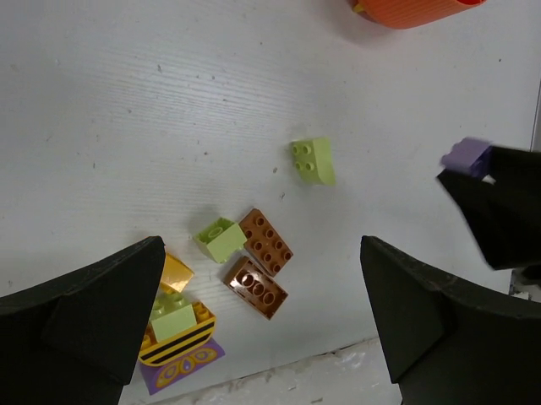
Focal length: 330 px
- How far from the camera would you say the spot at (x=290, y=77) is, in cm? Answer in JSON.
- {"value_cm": 31.2}
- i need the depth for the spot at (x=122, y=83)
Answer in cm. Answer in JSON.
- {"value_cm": 23.7}
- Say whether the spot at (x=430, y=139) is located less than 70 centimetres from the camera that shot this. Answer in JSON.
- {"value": true}
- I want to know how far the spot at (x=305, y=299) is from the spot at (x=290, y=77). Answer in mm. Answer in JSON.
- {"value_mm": 228}
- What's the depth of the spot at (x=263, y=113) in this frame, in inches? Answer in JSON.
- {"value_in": 11.9}
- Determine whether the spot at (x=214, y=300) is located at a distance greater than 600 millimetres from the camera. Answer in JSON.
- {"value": false}
